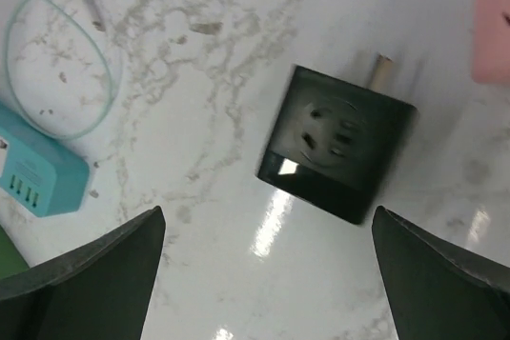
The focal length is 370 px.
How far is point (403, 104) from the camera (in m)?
0.156
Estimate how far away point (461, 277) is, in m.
0.080
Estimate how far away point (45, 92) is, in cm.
32.9
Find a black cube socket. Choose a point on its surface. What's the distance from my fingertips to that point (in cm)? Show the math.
Where the fingertips would meet: at (266, 218), depth ≈ 14.9 cm
Black cube socket: at (337, 134), depth ≈ 16.7 cm
Ahead = object depth - fingertip depth = 16.7 - 14.9 = 1.8 cm
Right of the fingertips ≈ 3.1 cm
Down from the fingertips ≈ -3.5 cm
Total distance = √(ahead² + right² + down²) = √(1.8² + 3.1² + (-3.5)²) = 5.0 cm
